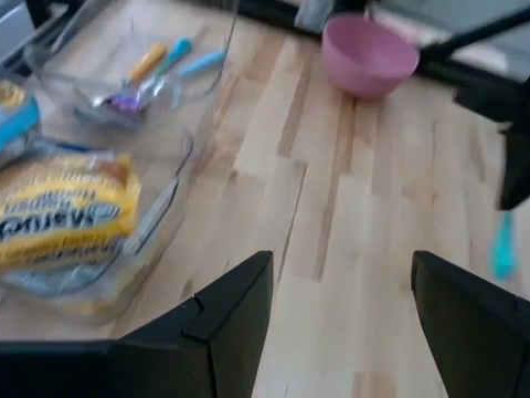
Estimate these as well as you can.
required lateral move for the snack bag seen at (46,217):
left
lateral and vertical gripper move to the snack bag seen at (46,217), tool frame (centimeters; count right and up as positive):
[-19, -4]
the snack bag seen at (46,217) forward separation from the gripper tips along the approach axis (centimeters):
13
